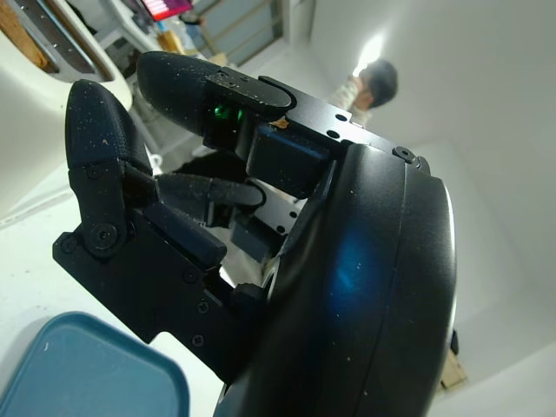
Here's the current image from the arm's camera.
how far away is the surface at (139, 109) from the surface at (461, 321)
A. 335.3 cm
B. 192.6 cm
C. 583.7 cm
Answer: A
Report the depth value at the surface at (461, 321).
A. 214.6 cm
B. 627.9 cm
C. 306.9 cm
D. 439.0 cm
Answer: A
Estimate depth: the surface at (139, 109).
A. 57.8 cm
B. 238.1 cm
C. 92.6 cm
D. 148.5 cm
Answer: B
